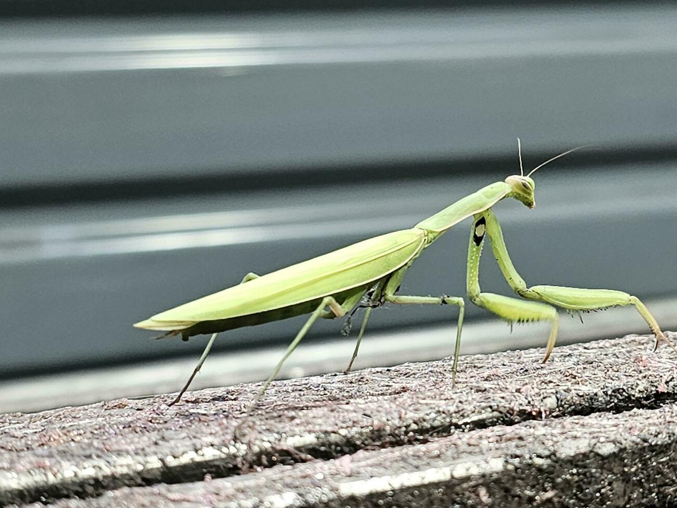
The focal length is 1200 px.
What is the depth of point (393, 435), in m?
0.163
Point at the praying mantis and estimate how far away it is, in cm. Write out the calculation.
Pixel: (382, 283)
Opposite edges: (139, 324), (639, 301)
Span in pixels = sqrt((639 - 139)^2 + (324 - 301)^2) = 501 px
True span ≈ 8.0 cm
Depth = focal length * true span / span in pixels = 1200 * 8.0 / 501 = 19.2 cm
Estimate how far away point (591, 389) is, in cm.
17.4
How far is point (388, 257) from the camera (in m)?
0.193
